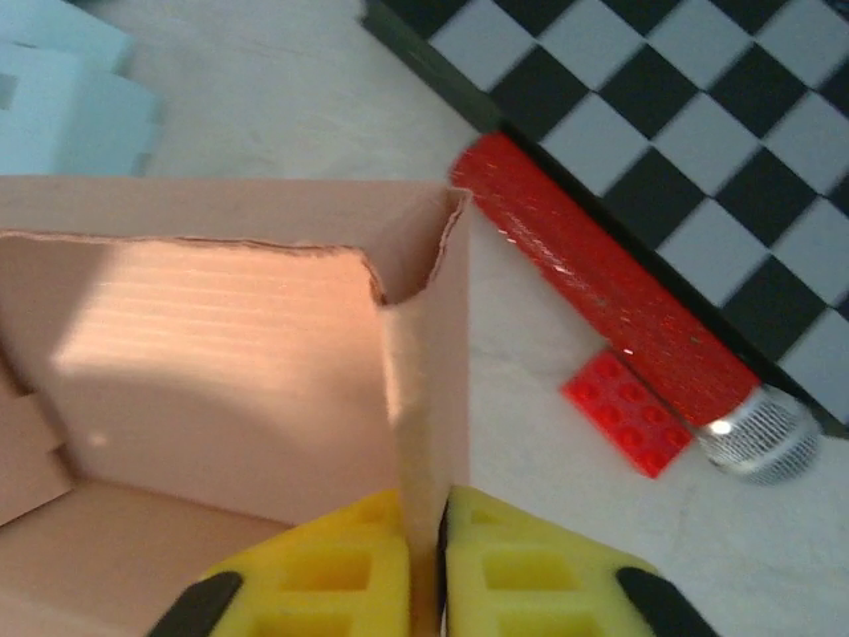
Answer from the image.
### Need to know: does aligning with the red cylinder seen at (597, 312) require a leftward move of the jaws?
No.

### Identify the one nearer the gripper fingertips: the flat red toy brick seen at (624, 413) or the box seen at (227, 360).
The box.

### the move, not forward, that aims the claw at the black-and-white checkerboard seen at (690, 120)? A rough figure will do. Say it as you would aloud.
Right by fourteen centimetres, then up by five centimetres.

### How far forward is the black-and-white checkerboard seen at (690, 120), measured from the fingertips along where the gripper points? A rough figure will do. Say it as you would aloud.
Twenty-two centimetres.

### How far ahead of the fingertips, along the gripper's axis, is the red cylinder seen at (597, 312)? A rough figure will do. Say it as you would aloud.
Seventeen centimetres.

